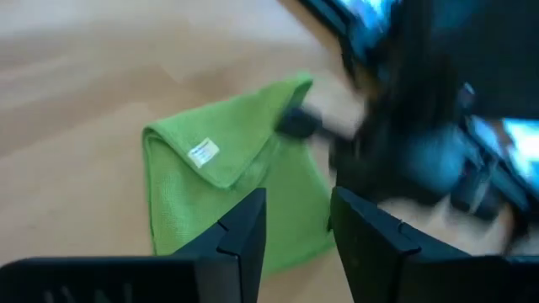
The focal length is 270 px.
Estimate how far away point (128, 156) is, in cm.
29.0
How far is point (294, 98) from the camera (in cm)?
36.9
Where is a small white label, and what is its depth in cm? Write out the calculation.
Pixel: (205, 151)
Endpoints: (193, 160), (214, 143)
Apparent size = √((214 - 193)² + (160 - 143)²) = 27 px
True size ≈ 3.2 cm
Distance = focal length × true size / apparent size = 270 × 3.2 / 27 = 32.0 cm
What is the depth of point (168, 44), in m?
0.377
